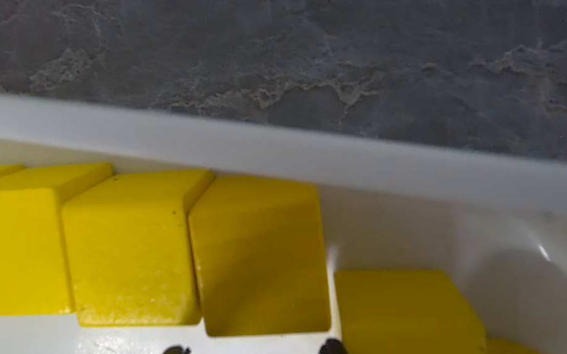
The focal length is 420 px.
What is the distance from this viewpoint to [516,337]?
0.13m

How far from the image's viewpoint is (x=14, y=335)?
0.457 ft

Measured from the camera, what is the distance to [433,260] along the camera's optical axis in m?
0.12

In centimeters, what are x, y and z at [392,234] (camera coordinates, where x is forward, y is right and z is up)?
(12.4, 3.0, -1.5)

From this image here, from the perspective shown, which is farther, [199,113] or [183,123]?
[199,113]

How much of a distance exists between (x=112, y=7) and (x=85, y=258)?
0.223ft

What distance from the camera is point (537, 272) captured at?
0.12m

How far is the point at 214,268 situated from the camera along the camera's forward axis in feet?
0.32

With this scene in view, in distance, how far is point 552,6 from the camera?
112 mm

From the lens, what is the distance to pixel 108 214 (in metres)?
0.10

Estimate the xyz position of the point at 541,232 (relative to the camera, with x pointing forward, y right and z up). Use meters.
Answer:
(0.122, 0.069, -0.013)

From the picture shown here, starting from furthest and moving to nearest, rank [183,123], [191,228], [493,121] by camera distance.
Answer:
1. [493,121]
2. [191,228]
3. [183,123]

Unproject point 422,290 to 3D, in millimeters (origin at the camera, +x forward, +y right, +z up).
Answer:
(113, 35, -26)

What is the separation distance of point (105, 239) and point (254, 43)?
0.06m

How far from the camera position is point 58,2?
11.7 cm

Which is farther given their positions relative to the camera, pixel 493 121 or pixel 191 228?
pixel 493 121

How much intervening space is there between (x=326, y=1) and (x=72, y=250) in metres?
0.09

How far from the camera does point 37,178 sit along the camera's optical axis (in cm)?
10.8

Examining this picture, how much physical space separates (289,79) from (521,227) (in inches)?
2.89

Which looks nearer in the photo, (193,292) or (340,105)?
(193,292)

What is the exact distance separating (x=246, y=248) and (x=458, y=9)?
81mm

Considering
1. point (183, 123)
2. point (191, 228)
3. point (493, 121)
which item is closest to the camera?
point (183, 123)

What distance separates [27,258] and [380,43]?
10.6 cm
